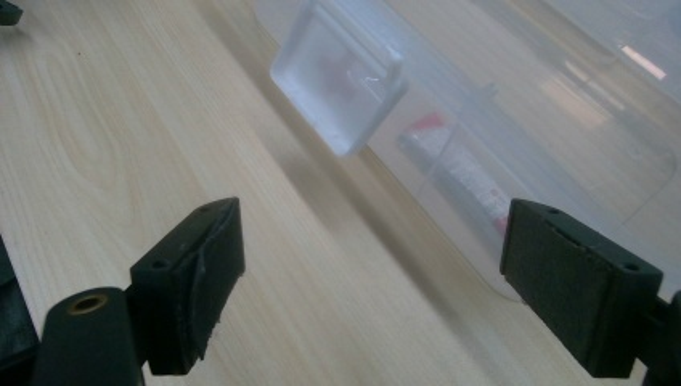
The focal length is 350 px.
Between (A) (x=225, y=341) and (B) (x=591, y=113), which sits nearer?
(A) (x=225, y=341)

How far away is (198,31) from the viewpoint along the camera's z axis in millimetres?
275

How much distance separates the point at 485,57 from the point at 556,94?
0.06 metres

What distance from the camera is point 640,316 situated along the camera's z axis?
66 mm

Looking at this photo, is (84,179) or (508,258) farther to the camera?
(84,179)

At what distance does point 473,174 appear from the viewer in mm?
209

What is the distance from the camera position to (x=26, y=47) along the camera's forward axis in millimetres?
265

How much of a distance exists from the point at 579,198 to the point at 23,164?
35.6 centimetres

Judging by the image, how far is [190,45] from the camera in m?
0.27

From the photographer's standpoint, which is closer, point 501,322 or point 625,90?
point 501,322

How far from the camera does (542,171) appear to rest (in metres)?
0.23

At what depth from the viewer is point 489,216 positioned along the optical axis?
198mm

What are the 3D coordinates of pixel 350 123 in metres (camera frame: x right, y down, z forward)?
(0.006, -0.034, 0.167)

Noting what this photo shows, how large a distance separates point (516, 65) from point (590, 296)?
0.792 ft

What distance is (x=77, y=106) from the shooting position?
9.53 inches

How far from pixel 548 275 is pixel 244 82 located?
231 mm

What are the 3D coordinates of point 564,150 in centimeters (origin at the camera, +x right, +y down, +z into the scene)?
(15.3, -3.0, 23.5)
